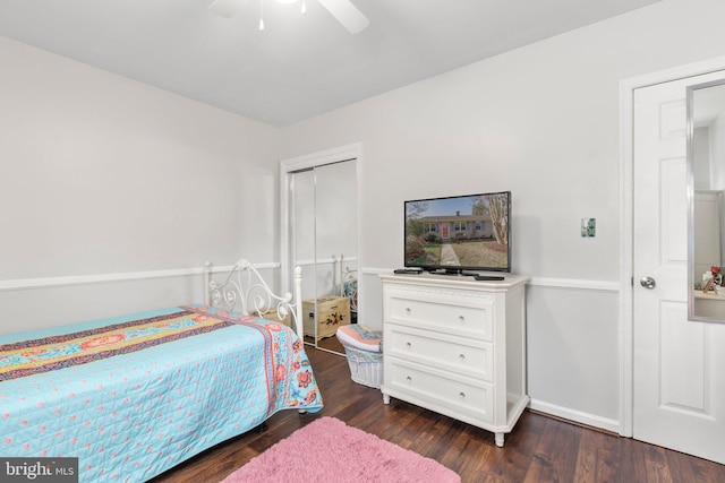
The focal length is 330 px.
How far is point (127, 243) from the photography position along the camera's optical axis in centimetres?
274

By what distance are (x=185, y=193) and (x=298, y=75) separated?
1.54m

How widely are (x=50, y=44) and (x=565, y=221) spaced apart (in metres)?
3.71

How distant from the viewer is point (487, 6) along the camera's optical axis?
1.90m

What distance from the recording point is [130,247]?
2762 millimetres

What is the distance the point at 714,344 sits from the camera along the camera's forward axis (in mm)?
1748

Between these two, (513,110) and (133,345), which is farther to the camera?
(513,110)

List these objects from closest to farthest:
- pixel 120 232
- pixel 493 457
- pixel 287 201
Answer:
1. pixel 493 457
2. pixel 120 232
3. pixel 287 201

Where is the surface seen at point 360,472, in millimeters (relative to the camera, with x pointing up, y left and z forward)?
(-1158, 9, 1643)

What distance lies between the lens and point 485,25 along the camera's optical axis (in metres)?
2.07

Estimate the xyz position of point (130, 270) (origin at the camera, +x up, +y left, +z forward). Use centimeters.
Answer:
(-25, 195, 276)

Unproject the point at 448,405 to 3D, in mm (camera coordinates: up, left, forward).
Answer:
(-1047, -545, 2090)

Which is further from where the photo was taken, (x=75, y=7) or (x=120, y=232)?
(x=120, y=232)

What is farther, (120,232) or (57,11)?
(120,232)

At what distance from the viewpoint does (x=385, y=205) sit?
302 centimetres

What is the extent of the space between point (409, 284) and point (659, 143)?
167cm

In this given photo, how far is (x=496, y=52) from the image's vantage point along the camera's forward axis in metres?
2.37

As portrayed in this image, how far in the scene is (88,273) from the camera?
2.54 m

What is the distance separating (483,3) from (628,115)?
108 centimetres

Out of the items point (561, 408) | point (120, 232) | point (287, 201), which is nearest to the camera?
point (561, 408)

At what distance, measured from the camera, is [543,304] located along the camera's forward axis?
224 cm

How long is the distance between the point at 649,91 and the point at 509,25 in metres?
0.91

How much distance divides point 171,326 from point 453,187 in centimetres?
232
